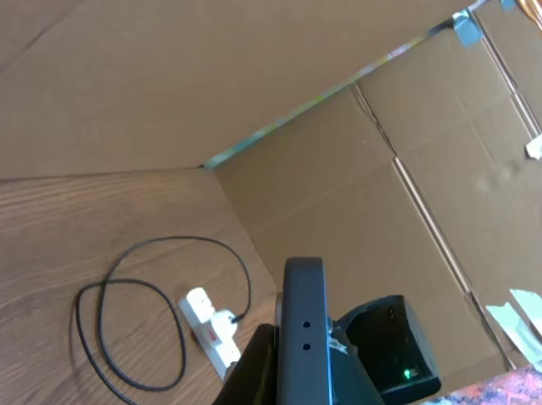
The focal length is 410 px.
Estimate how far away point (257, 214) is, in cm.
110.9
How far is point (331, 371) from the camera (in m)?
0.070
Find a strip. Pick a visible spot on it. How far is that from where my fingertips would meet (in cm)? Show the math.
Where the fingertips would meet: pixel (303, 345), depth ≈ 9.5 cm
Strip: pixel (511, 321), depth ≈ 97.2 cm
Ahead = object depth − fingertip depth = 97.2 − 9.5 = 87.7 cm
Right of the fingertips ≈ 49.1 cm
Down from the fingertips ≈ 25.6 cm
Total distance = √(ahead² + right² + down²) = √(87.7² + 49.1² + 25.6²) = 103.7 cm
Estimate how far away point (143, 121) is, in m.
0.601
